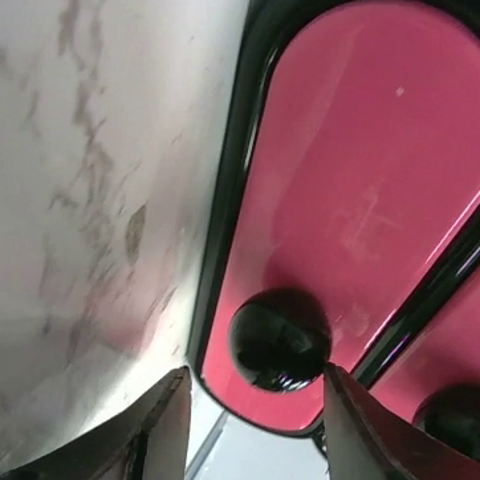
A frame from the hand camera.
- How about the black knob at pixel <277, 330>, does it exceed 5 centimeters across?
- No.
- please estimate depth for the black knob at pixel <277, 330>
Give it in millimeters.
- 144 millimeters.
